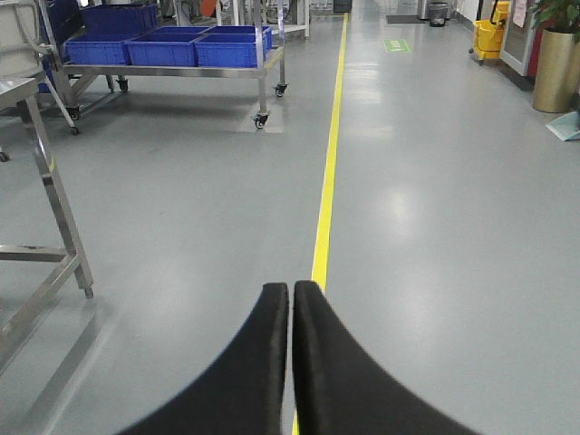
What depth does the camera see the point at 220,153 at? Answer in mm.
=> 2672 mm
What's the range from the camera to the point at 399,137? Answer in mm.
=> 2832 mm
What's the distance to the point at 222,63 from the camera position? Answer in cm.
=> 295.2 cm
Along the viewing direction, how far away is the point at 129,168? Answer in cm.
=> 253.0 cm
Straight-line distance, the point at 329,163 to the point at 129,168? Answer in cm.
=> 112.8 cm
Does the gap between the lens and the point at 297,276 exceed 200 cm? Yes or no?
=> no
